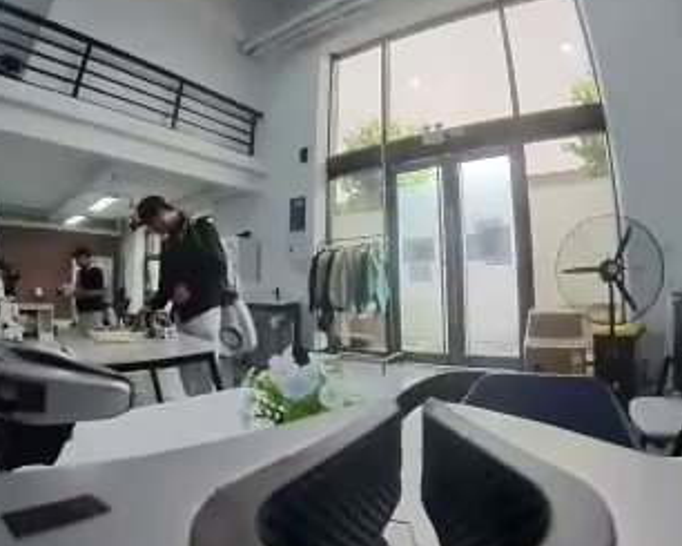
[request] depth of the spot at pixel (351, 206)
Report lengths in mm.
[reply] 4283 millimetres
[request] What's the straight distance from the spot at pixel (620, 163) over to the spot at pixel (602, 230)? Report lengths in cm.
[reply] 68.1 centimetres
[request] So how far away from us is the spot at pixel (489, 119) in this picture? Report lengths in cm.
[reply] 321.3 centimetres
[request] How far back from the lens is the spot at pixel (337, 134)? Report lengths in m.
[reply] 4.478 metres
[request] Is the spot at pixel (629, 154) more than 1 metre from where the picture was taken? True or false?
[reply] True
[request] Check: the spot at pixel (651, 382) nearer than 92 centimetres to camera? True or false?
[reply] False
